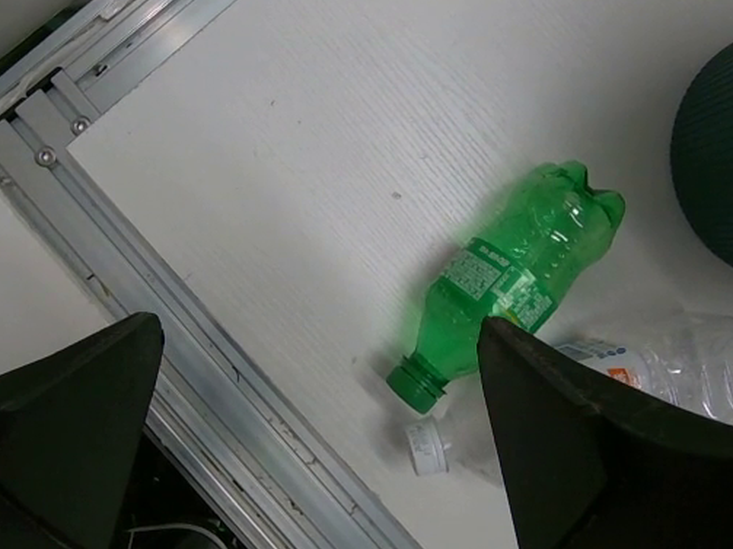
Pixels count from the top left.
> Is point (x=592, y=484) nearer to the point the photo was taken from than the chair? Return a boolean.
Can't see any chair
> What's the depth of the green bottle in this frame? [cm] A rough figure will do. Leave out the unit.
30
